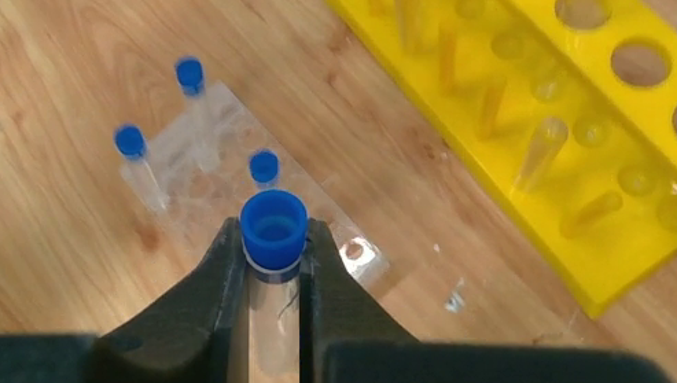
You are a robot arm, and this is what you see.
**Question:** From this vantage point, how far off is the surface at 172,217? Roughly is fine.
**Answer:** Around 34cm

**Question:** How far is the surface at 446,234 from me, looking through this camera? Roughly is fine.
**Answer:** Around 32cm

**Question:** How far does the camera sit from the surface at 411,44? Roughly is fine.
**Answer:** Around 32cm

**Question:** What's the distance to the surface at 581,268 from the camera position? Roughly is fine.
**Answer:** Around 29cm

